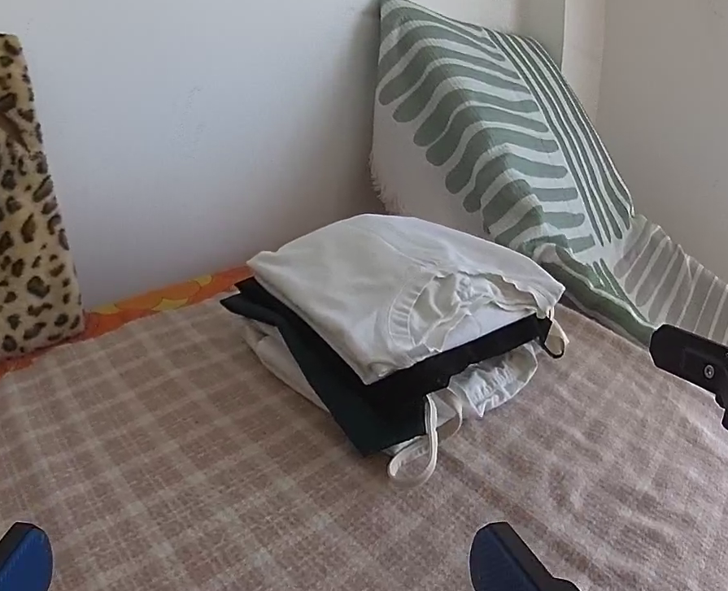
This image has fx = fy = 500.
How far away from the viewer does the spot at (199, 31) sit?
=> The depth is 56.4 cm.
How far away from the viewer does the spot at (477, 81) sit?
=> The depth is 76.3 cm.
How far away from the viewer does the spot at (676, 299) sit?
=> The depth is 86.5 cm.
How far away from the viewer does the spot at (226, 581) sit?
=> The depth is 23.4 cm.
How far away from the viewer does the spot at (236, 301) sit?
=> The depth is 45.2 cm.
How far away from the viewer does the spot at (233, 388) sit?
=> The depth is 39.7 cm.
